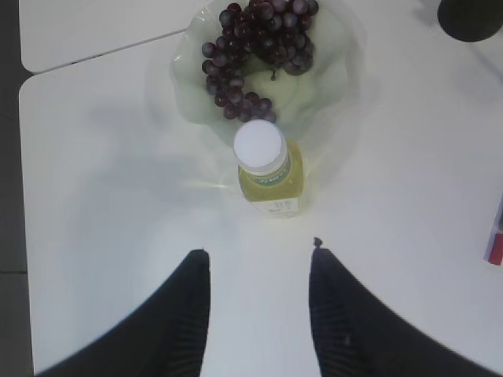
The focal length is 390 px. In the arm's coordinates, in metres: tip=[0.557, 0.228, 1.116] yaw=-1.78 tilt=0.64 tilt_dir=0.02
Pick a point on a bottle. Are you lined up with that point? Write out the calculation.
Bottle: pixel (269, 159)
Spot straight below the gripper: (303, 278)
Gap right in the image ~ -0.015 m
Gap up in the image ~ 0.085 m
Image right, in the arm's axes = (cos(yaw), sin(yaw)) = (cos(-1.78), sin(-1.78)) = (-0.208, -0.978)
Image up, in the arm's axes = (-sin(yaw), cos(yaw)) = (0.978, -0.208)
Move = gap right * image right + gap up * image up = -0.015 * (-0.208, -0.978) + 0.085 * (0.978, -0.208) = (0.086, -0.003) m
Target = tip + move = (0.557, 0.228) + (0.086, -0.003) = (0.643, 0.225) m
Length of the move = sqrt(0.086**2 + (-0.003)**2) = 0.086 m
Lined up (within 0.02 m)? 0.086 >= 0.02, so no
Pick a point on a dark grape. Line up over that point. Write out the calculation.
Dark grape: pixel (208, 49)
Spot straight below the gripper: (303, 278)
Gap right in the image ~ -0.110 m
Gap up in the image ~ 0.276 m
Image right, in the arm's axes = (cos(yaw), sin(yaw)) = (cos(-1.78), sin(-1.78)) = (-0.208, -0.978)
Image up, in the arm's axes = (-sin(yaw), cos(yaw)) = (0.978, -0.208)
Move = gap right * image right + gap up * image up = -0.110 * (-0.208, -0.978) + 0.276 * (0.978, -0.208) = (0.293, 0.050) m
Target = tip + move = (0.557, 0.228) + (0.293, 0.050) = (0.850, 0.278) m
Length of the move = sqrt(0.293**2 + 0.050**2) = 0.297 m
Lined up before the move (within 0.02 m)? 0.297 >= 0.02, so no
